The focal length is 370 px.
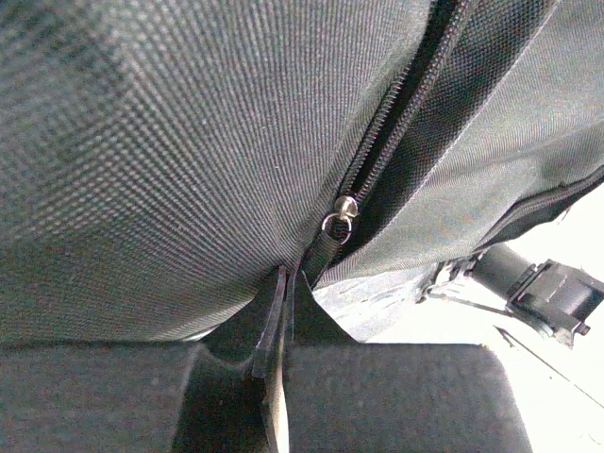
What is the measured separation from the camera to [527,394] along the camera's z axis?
3.357 feet

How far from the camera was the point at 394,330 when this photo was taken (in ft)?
1.549

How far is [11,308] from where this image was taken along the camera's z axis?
8.5 cm

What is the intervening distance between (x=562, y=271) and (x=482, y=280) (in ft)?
0.294

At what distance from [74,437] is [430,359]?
0.030 meters

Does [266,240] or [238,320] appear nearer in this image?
[238,320]

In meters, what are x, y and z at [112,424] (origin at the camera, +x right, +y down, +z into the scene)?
(-0.015, 0.015, 0.029)

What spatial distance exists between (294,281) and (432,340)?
566 mm

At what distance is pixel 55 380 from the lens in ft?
0.103

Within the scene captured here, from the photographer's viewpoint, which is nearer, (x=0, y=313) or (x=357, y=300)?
(x=0, y=313)

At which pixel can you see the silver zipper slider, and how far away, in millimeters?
(342, 212), 140 millimeters

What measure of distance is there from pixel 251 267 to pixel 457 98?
93 millimetres

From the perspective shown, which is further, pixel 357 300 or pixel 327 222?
pixel 357 300

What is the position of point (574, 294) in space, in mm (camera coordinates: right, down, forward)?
(290, 69, 394)

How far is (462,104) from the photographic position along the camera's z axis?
0.426 ft

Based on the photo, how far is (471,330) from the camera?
76.4 centimetres

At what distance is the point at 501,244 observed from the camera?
0.482 meters

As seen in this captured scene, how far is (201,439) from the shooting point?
0.130 feet
